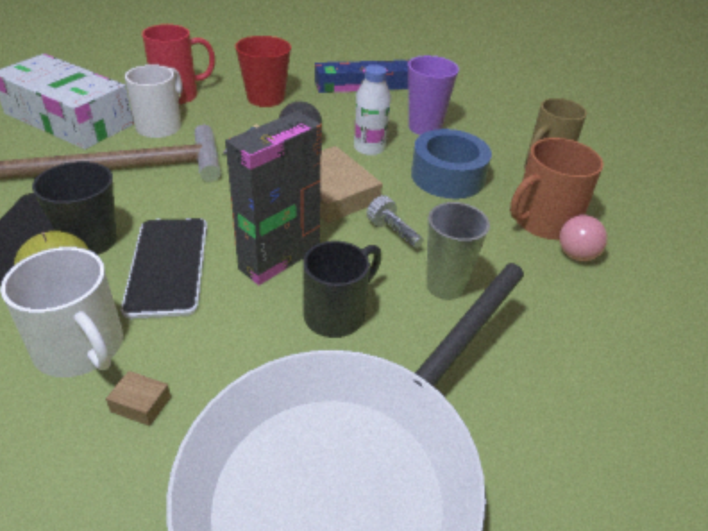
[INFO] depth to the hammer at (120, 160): 0.814 meters
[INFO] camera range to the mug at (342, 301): 0.593 meters
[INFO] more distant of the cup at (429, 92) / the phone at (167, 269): The cup
